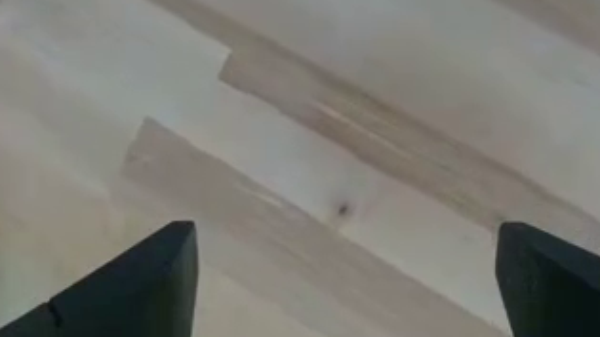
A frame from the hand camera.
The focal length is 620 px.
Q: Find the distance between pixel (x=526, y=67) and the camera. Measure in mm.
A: ~236 millimetres
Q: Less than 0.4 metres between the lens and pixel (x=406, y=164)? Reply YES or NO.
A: YES
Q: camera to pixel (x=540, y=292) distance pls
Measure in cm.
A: ~9.3 centimetres
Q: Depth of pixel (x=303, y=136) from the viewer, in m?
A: ~0.258 metres
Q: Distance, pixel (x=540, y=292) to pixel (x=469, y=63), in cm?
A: ~16.2 centimetres
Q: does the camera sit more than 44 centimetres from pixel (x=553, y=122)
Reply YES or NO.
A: NO
